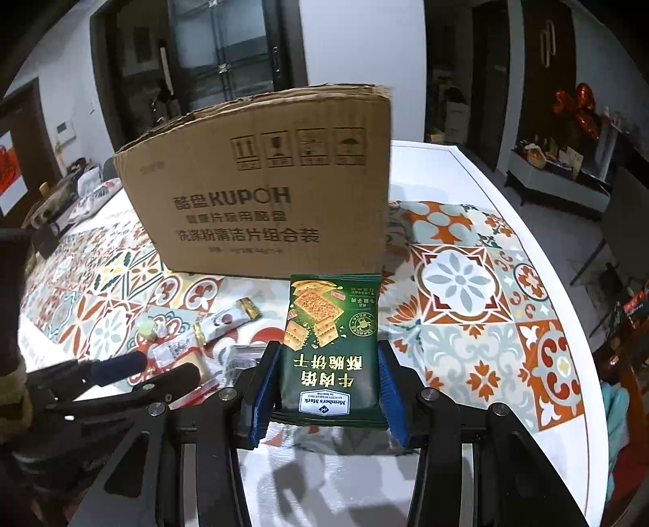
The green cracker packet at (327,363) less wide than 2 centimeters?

no

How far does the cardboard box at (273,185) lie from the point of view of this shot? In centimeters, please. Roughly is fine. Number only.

15

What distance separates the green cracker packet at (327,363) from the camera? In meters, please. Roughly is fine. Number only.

0.10

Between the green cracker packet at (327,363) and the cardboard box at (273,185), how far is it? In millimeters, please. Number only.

113

